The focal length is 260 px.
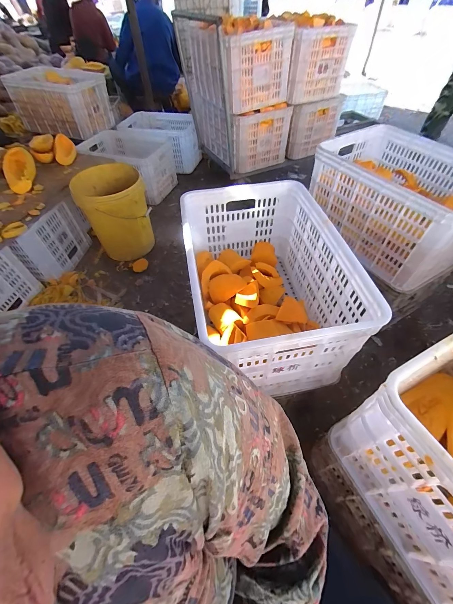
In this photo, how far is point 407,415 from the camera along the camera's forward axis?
0.348m

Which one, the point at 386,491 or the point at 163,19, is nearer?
the point at 386,491

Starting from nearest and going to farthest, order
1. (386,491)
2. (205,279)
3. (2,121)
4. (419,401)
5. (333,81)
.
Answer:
(386,491), (419,401), (205,279), (333,81), (2,121)

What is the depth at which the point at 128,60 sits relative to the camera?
1876mm

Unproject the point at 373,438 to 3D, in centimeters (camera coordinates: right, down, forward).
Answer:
(24.2, 22.3, 43.1)

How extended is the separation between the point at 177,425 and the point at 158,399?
0.017 meters

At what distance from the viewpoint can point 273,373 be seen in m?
0.592

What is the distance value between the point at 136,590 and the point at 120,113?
2849 millimetres

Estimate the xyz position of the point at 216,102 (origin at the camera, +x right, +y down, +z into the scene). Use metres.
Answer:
(-0.049, -1.014, 1.335)

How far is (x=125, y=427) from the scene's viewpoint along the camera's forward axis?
0.129 metres

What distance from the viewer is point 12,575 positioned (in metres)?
0.079

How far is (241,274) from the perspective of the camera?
0.881 m

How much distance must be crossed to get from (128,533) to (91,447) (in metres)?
0.049

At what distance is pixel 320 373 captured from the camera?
644 millimetres

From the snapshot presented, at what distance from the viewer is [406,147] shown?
95.7 cm

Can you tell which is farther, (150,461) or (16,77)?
(16,77)

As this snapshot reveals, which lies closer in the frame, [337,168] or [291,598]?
[291,598]

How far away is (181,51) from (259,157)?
784 millimetres

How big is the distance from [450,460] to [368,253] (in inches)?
28.56

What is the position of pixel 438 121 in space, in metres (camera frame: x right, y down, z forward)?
(1.400, -1.195, 1.740)

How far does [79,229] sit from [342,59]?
1.584 metres

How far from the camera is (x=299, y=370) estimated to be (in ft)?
1.991

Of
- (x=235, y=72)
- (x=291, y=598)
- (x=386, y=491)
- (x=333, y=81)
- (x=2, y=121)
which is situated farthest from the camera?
(x=2, y=121)
